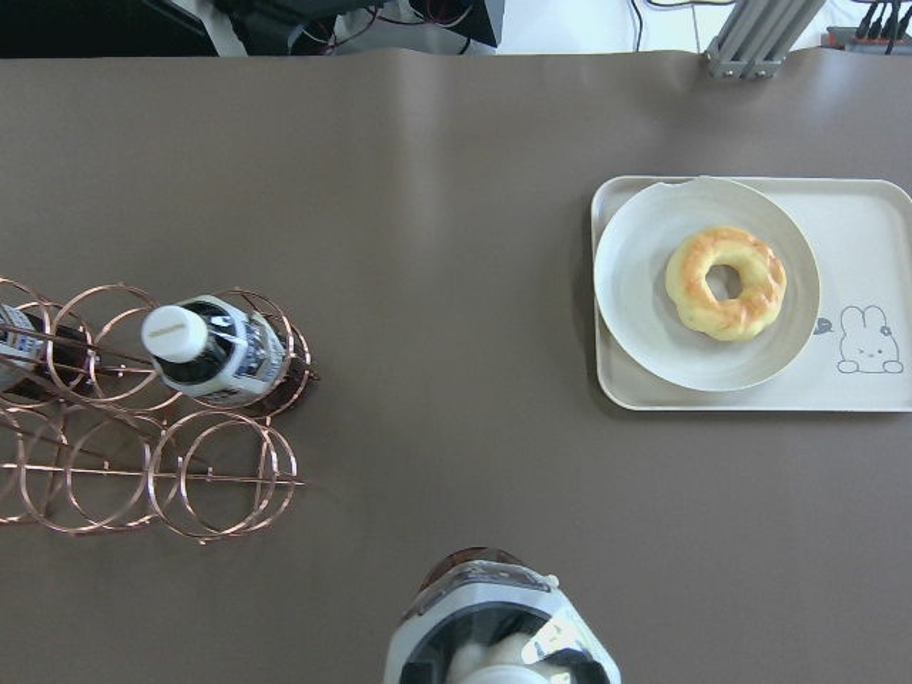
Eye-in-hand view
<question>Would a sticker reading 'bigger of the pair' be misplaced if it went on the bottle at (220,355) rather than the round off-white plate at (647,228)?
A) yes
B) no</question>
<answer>A</answer>
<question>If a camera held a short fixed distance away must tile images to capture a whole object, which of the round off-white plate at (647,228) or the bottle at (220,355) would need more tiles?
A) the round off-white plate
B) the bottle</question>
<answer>A</answer>
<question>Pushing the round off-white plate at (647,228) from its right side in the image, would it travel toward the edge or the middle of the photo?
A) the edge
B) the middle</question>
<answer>B</answer>
